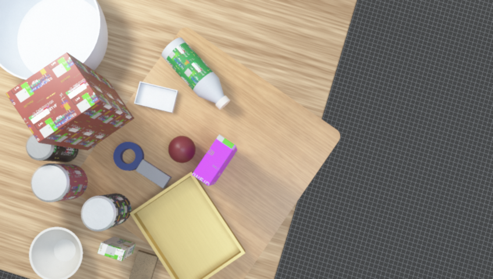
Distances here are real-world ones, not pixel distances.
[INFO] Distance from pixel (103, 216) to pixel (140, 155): 6 inches
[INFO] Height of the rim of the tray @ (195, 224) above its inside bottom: 1 inch
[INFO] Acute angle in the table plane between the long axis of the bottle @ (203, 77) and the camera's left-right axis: 48°
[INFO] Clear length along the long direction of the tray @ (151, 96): 3 inches
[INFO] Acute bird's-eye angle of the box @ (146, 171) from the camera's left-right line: 33°
